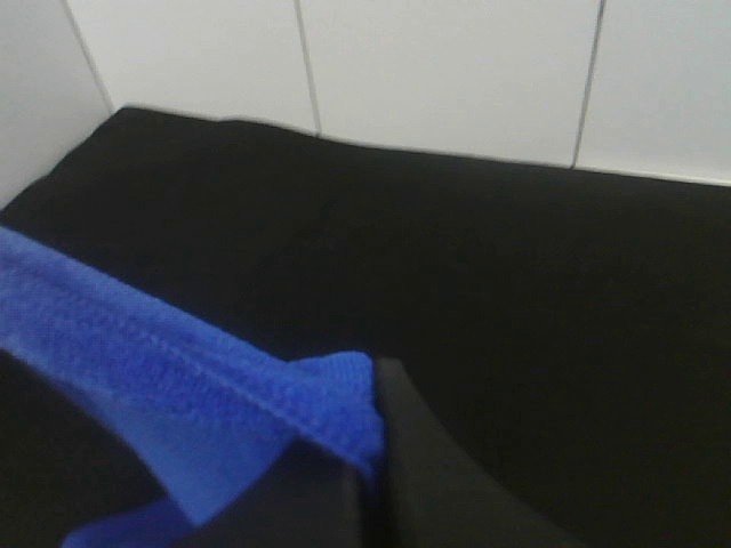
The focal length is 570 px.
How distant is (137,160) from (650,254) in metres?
0.68

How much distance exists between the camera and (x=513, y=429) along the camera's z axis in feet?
1.61

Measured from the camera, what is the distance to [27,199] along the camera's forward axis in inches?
29.78

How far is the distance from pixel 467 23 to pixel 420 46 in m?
0.07

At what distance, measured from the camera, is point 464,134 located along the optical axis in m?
0.90

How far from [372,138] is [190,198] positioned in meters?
0.34

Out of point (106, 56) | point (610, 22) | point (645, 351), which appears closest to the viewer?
point (645, 351)

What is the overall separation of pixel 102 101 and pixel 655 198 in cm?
92.7

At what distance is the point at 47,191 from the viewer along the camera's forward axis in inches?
30.30

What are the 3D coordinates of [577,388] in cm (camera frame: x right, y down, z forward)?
(19.0, 12.1, 51.8)

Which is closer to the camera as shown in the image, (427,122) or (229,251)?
(229,251)

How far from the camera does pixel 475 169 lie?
77.3cm

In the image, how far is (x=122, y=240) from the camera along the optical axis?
2.259 ft

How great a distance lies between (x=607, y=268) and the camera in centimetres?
62.5

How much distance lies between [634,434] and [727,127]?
20.46 inches

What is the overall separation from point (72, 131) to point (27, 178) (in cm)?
11.8

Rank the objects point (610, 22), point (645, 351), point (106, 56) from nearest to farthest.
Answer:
point (645, 351) < point (610, 22) < point (106, 56)

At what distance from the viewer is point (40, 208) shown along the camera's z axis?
740mm

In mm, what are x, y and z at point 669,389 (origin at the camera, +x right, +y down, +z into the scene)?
(270, 121, 513)

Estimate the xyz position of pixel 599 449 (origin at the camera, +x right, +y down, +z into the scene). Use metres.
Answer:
(0.192, 0.161, 0.476)

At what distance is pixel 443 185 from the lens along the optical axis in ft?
2.45

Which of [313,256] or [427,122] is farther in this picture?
[427,122]

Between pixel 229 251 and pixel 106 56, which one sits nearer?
pixel 229 251
